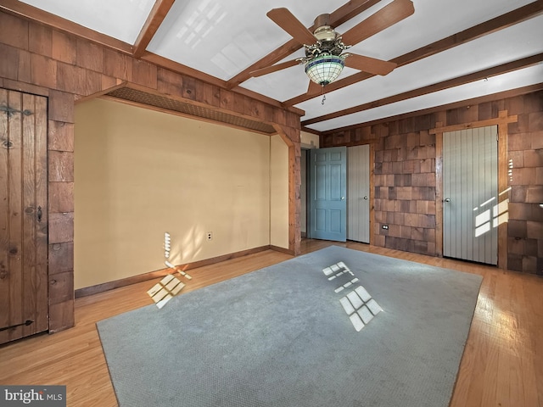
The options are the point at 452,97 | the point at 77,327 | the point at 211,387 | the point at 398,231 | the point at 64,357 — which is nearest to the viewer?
the point at 211,387

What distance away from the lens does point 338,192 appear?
5.22 metres

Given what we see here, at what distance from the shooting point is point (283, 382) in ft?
4.50

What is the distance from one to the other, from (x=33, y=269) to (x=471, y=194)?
564 cm

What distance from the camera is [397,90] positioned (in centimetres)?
329

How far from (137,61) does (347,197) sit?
4.60m

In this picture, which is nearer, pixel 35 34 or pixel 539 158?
pixel 35 34

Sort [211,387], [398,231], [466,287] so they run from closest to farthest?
[211,387]
[466,287]
[398,231]

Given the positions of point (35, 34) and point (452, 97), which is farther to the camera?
point (452, 97)

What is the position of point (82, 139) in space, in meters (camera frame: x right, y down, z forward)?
(-2.18, -0.74, 2.61)

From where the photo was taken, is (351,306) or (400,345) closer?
(400,345)

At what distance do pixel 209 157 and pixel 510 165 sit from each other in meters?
4.65

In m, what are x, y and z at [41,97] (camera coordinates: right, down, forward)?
(-1.89, -0.88, 1.86)

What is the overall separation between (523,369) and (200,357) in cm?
218

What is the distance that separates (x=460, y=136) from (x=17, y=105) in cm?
562

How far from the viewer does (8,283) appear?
1.75 m

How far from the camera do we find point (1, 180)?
171 centimetres

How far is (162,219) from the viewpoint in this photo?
128 inches

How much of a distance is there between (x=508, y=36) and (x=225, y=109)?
301 cm

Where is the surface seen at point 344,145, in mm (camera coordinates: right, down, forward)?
(1741, -1379, 5359)

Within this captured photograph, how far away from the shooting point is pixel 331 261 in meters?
3.77

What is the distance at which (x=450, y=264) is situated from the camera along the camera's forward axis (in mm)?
3713

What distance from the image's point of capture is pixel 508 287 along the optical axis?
2773 mm
